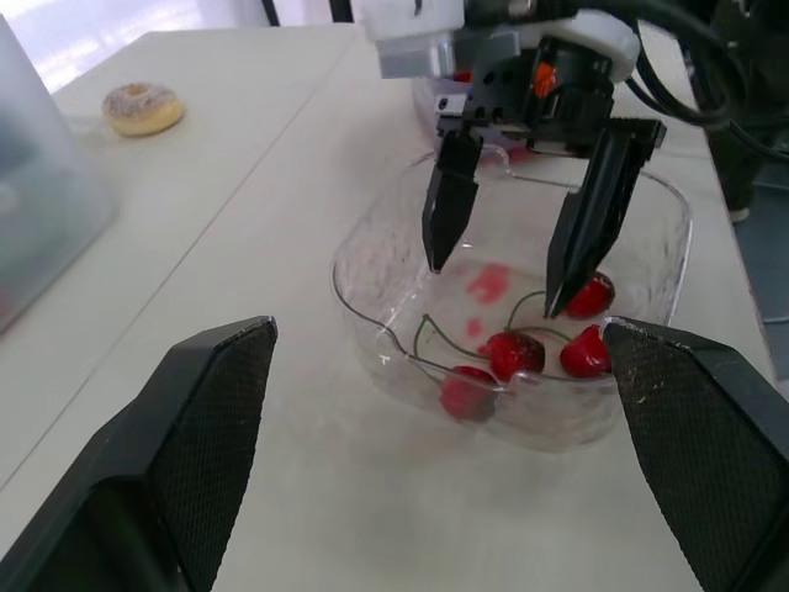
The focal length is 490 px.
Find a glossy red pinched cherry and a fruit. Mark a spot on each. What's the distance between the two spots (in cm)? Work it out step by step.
Glossy red pinched cherry: pixel (584, 358), depth ≈ 23.9 cm
Fruit: pixel (513, 352), depth ≈ 24.7 cm
Difference across the image ≈ 3.4 cm
Depth difference = 24.7 - 23.9 = 0.8 cm
Total distance = √(difference across the image² + depth difference²) = √(3.4² + 0.8²) = 3.5 cm
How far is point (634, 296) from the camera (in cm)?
28.0
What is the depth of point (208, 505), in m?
0.067
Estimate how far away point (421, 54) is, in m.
0.167
